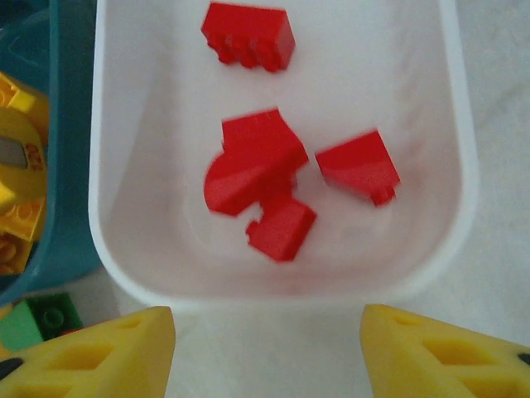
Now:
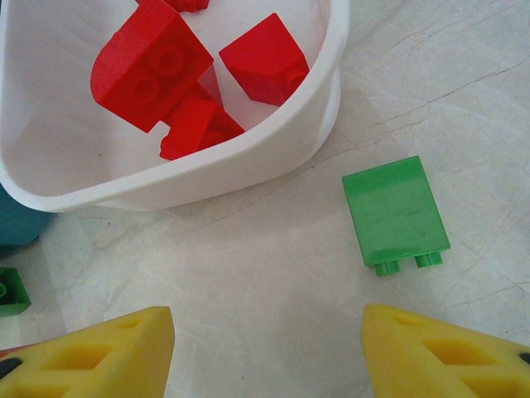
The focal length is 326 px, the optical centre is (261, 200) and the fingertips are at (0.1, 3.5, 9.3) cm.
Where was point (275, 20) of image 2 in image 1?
[375, 137]
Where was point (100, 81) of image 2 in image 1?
[214, 192]
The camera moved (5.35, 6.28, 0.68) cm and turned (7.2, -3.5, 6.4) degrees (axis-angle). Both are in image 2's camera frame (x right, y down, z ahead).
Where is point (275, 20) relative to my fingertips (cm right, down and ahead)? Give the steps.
Match in image 1: (375, 137)
Lens distortion: small
With the camera's turn undone = (375, 137) rotated by (-7.2, 3.5, -6.4) degrees = (390, 164)
Disparity in y = 164 − 20 = 144 px
Pixels from centre = 164 − 200 = -36 px
Depth = (focal length × move down − pixels from centre × move ahead) / disparity = (326 × 6.28 − (-36) × 0.68) / 144 = (2047.28 − (-24.48)) / 144 = 2071.76 / 144 = 14.4 cm
Right of the camera = (x − centre x) × depth / focal length = (275 − 261) × 14.4 / 326 = 0.6 cm
Down from the camera = (y − centre y) × depth / focal length = (20 − 200) × 14.4 / 326 = -8.0 cm
From the fingertips = (right, down, depth) − fingertips = (0.6, -8.0, 14.4) − (0.1, 3.5, 9.3) = (0.5, -11.5, 5.1) cm
Would the fingertips close on that exact spot? no
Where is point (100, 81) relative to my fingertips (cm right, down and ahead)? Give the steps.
Match in image 1: (214, 192)
Lens distortion: small
With the camera's turn undone = (214, 192) rotated by (-7.2, 3.5, -6.4) degrees = (236, 237)
Disparity in y = 237 − 81 = 156 px
Pixels from centre = 237 − 200 = 37 px
Depth = (focal length × move down − pixels from centre × move ahead) / disparity = (326 × 6.28 − 37 × 0.68) / 156 = (2047.28 − 25.16) / 156 = 2022.12 / 156 = 13.0 cm
Right of the camera = (x − centre x) × depth / focal length = (100 − 261) × 13.0 / 326 = -6.4 cm
Down from the camera = (y − centre y) × depth / focal length = (81 − 200) × 13.0 / 326 = -4.7 cm
From the fingertips = (right, down, depth) − fingertips = (-6.4, -4.7, 13.0) − (0.1, 3.5, 9.3) = (-6.5, -8.2, 3.7) cm
Would the fingertips close on that exact spot? no
